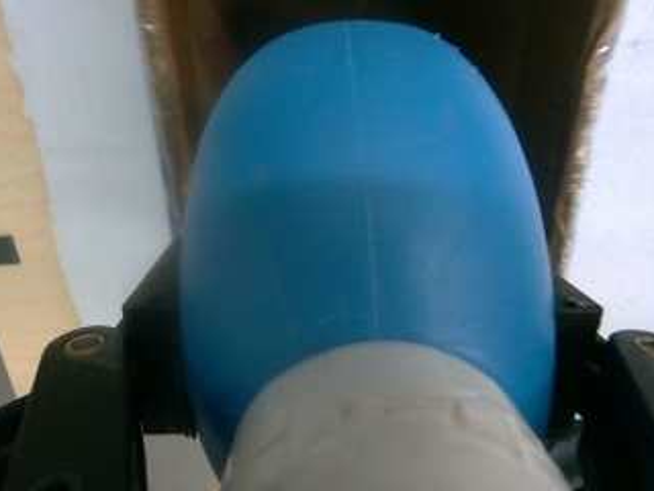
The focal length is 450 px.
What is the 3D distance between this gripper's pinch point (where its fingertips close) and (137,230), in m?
0.210

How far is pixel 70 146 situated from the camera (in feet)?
0.856

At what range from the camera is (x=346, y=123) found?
7.0 centimetres

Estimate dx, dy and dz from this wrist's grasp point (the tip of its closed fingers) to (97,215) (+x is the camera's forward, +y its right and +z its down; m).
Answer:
(0.164, -0.151, -0.027)

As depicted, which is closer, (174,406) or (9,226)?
(174,406)

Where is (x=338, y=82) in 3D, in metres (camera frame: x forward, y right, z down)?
(0.073, 0.002, -0.027)

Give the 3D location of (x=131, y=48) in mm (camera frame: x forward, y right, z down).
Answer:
(242, -111, -112)

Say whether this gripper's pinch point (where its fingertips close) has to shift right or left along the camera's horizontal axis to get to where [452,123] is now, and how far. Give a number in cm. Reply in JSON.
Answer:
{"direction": "right", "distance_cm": 1.9}

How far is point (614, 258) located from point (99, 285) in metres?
0.343

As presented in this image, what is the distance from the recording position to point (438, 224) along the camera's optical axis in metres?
0.068

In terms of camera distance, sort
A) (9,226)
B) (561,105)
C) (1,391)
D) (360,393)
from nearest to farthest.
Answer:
(360,393), (561,105), (9,226), (1,391)

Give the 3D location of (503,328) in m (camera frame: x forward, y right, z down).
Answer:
(0.069, 0.027, 0.012)

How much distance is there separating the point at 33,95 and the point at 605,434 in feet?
1.001

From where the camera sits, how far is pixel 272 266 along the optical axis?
6.6cm

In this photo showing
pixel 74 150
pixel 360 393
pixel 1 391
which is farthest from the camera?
pixel 1 391

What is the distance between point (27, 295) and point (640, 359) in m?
0.361

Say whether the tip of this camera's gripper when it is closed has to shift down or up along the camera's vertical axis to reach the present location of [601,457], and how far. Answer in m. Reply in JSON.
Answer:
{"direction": "down", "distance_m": 0.025}

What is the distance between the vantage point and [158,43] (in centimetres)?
9.2

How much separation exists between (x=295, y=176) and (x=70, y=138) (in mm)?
250

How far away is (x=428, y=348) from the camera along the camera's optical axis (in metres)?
0.062

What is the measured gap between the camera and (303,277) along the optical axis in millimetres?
65

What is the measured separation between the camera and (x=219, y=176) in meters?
0.072

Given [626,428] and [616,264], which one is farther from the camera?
[616,264]

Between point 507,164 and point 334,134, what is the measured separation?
0.098 feet

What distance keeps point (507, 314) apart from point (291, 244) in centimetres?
3.5

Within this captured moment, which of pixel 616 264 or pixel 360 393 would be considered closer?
pixel 360 393

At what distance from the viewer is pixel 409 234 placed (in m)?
0.067
